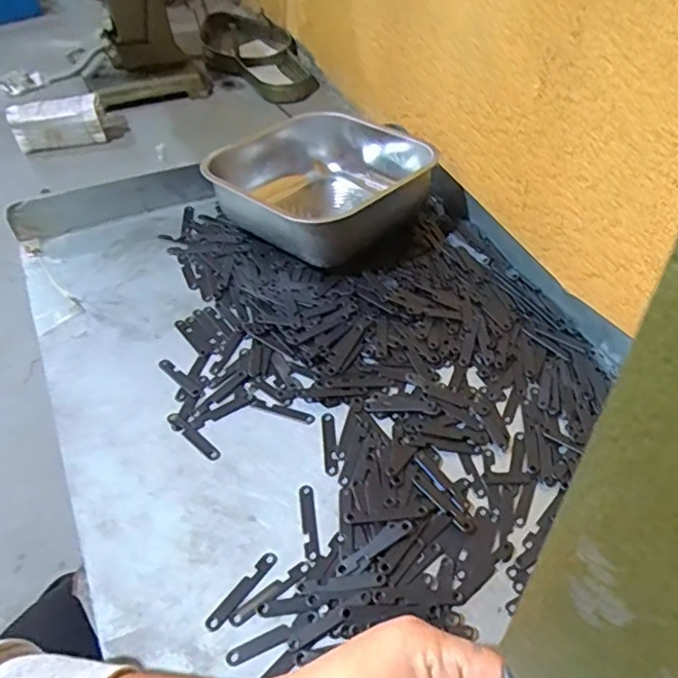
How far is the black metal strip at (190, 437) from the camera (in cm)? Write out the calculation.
Endpoints: (168, 415), (219, 458)
Real span ≈ 4.6 cm
Span in the image = √((219 - 168)² + (458 - 415)²) = 67 px
Focal length ≈ 620 px
Distance = focal length · real span / span in the image = 620 · 4.6 / 67 = 42.6 cm
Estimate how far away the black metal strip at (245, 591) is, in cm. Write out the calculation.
Endpoints: (274, 554), (208, 629)
Real span ≈ 5.8 cm
Span in the image = √((274 - 208)² + (629 - 554)²) = 100 px
Distance = focal length · real span / span in the image = 620 · 5.8 / 100 = 36.0 cm
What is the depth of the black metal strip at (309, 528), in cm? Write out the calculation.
Endpoints: (305, 485), (313, 562)
Real span ≈ 4.9 cm
Span in the image = √((313 - 305)² + (562 - 485)²) = 77 px
Distance = focal length · real span / span in the image = 620 · 4.9 / 77 = 39.5 cm
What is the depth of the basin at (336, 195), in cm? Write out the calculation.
Endpoints: (201, 163), (437, 163)
Real span ≈ 23.0 cm
Span in the image = 437 - 201 = 236 px
Distance = focal length · real span / span in the image = 620 · 23.0 / 236 = 60.4 cm
